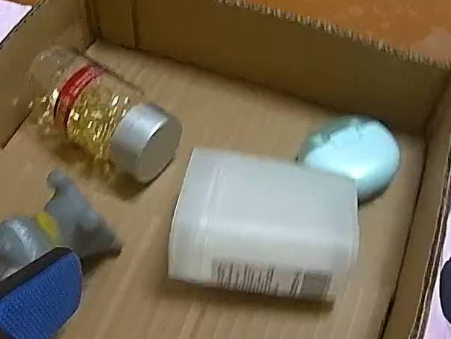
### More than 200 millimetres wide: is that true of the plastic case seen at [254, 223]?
No.

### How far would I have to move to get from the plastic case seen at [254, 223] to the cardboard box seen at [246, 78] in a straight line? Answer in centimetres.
Just about 14 centimetres.

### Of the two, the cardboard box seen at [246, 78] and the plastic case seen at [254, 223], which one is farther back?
That's the cardboard box.

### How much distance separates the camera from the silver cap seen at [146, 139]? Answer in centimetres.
I'd estimate 28 centimetres.

